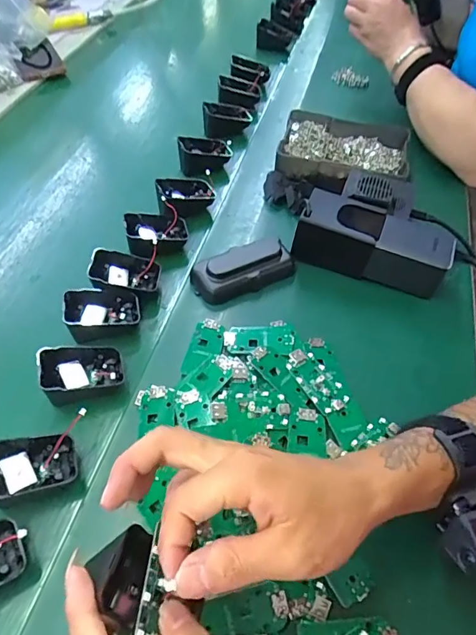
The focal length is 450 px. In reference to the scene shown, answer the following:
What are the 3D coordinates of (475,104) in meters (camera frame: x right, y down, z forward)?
(0.302, -0.270, 0.579)

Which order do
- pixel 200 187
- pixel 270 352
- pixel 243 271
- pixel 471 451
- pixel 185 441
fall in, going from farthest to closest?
pixel 200 187 > pixel 243 271 > pixel 270 352 > pixel 471 451 > pixel 185 441

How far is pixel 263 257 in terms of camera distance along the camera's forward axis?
0.472m

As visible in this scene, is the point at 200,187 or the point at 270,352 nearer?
the point at 270,352

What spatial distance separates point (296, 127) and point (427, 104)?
173 millimetres

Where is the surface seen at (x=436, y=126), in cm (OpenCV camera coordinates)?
(26.8, -25.8, 61.6)

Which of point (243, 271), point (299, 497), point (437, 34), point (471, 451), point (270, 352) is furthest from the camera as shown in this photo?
point (437, 34)

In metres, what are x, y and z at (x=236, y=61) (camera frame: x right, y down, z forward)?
(-0.003, -0.429, 0.759)

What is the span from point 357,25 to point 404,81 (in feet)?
0.443

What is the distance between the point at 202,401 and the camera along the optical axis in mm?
375

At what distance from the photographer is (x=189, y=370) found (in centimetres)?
40.7

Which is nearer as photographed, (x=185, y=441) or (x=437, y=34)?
(x=185, y=441)

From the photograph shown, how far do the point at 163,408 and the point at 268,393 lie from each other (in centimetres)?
8.9

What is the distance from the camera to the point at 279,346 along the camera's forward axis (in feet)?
1.382

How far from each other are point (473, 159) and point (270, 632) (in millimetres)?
665

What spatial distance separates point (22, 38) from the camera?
0.732m

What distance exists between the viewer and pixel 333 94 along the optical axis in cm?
81.6

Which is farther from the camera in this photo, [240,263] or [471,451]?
[240,263]

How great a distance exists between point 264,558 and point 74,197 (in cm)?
50.9

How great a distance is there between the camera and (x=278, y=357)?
0.412m

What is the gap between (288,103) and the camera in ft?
2.392

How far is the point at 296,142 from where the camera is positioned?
596mm

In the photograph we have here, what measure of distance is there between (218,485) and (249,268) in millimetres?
270
